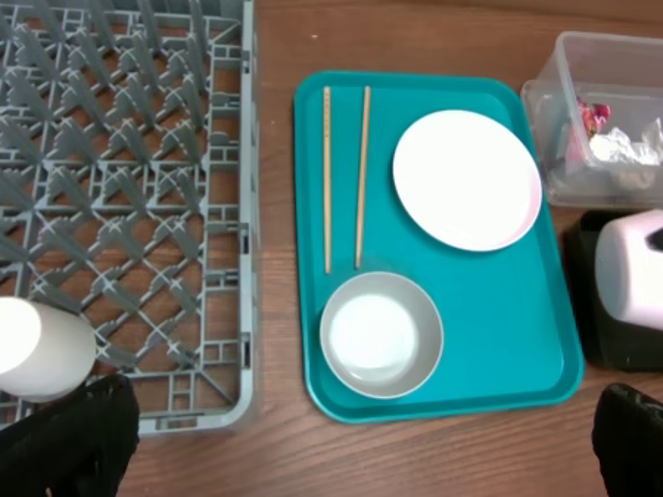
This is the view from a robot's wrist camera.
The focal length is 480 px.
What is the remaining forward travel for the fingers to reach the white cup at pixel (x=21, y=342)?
0.195 m
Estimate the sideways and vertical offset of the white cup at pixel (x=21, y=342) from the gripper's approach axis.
left: 0.245 m; down: 0.145 m
